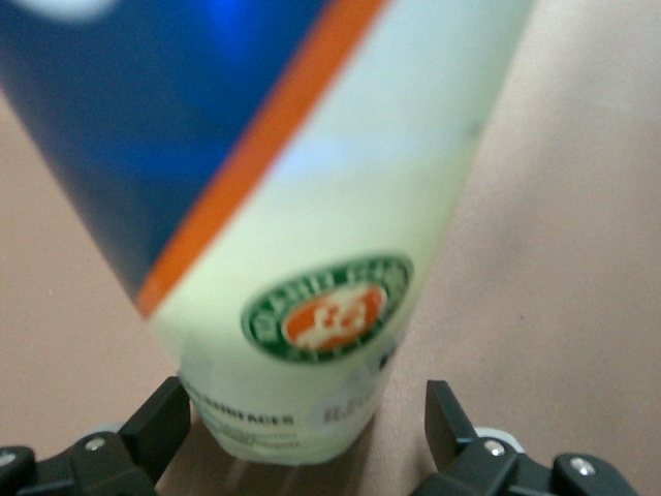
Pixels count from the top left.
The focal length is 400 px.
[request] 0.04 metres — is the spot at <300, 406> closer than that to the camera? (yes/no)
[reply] no
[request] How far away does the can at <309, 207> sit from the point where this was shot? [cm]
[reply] 6.3
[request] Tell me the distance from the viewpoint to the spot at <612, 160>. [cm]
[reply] 27.6
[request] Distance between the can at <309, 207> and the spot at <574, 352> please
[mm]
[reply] 176
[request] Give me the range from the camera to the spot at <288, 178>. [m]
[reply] 0.060
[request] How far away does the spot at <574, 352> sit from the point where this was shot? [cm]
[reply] 18.4
